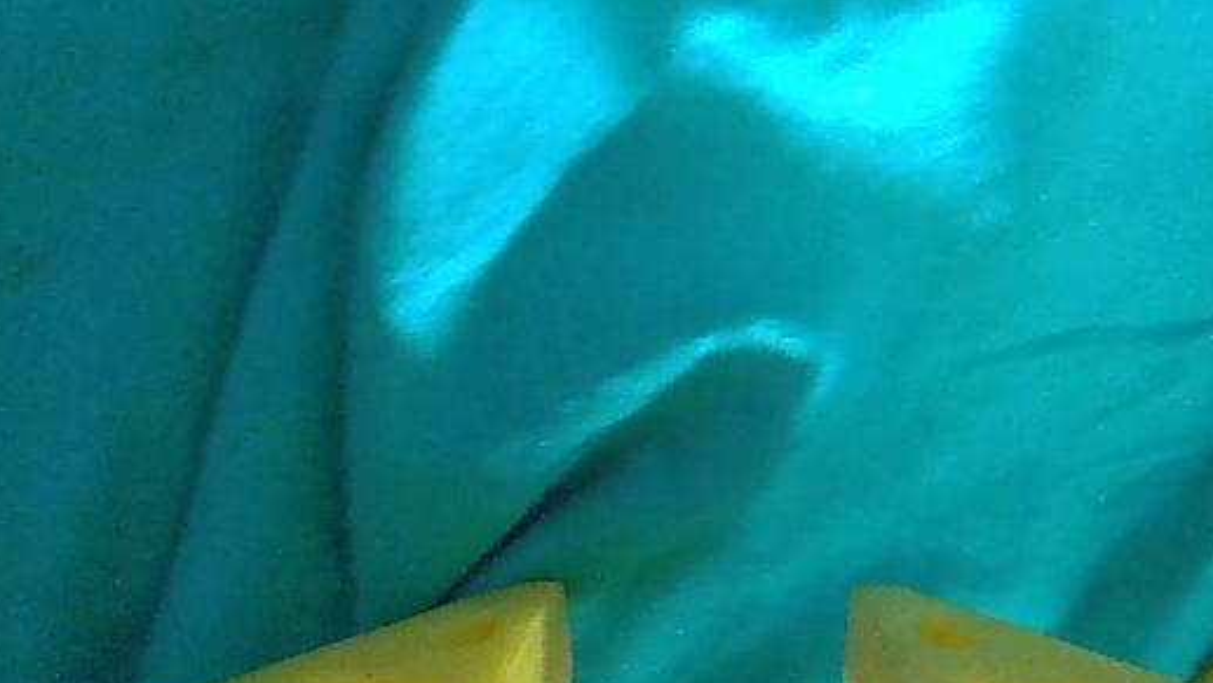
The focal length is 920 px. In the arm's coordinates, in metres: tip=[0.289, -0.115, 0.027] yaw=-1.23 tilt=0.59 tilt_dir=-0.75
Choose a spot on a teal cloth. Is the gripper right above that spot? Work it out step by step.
Teal cloth: at (719, 181)
Spot straight below the gripper: (693, 619)
Error right in the picture ≈ 0.002 m
Error up in the picture ≈ 0.046 m
Picture right, in the arm's axes = (cos(yaw), sin(yaw)) = (cos(-1.23), sin(-1.23)) = (0.334, -0.942)
Picture up, in the arm's axes = (-sin(yaw), cos(yaw)) = (0.942, 0.334)
Move = error right · picture right + error up · picture up = 0.002 · (0.334, -0.942) + 0.046 · (0.942, 0.334) = (0.044, 0.013) m
New position = tip + move = (0.289, -0.115) + (0.044, 0.013) = (0.333, -0.102) m
Length of the move = √(0.044² + 0.013²) = 0.046 m
Lined up (within 0.02 m)? 0.046 ≥ 0.02, so no
